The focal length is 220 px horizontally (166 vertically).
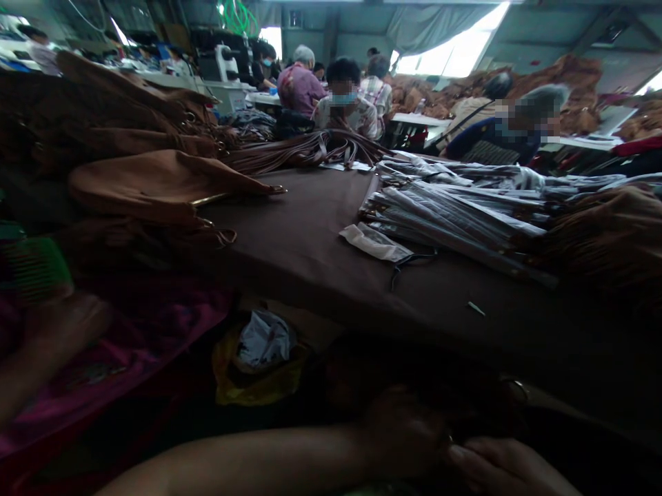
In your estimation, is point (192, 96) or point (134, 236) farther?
point (192, 96)

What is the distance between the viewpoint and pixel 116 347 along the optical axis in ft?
1.277

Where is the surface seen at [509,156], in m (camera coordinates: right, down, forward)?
(0.992, -0.673, 1.201)

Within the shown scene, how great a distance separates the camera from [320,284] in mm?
359

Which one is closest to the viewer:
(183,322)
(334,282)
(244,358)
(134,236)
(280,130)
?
(334,282)

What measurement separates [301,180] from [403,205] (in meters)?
0.350

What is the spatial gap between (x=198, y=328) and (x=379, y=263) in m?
0.499

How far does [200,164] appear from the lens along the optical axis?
1.788ft

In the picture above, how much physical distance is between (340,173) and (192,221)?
541 millimetres

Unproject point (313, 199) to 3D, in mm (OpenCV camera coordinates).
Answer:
(-48, -178, 598)

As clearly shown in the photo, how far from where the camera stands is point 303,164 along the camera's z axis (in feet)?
2.497

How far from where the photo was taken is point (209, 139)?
2.125 feet

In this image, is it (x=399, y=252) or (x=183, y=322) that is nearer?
(x=399, y=252)

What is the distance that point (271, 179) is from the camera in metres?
0.685

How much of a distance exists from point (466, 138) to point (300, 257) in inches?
58.65

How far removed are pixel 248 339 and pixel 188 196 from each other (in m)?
0.543

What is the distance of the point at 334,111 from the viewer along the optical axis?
1.182m

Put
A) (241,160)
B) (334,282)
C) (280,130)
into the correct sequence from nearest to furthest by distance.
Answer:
(334,282)
(241,160)
(280,130)

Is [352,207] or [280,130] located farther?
[280,130]

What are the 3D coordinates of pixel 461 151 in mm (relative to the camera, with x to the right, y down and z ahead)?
(766, -754, 1266)

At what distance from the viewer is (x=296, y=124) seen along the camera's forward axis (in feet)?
3.353

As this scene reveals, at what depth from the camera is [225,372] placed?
62.2 cm

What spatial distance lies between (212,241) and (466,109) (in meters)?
2.370
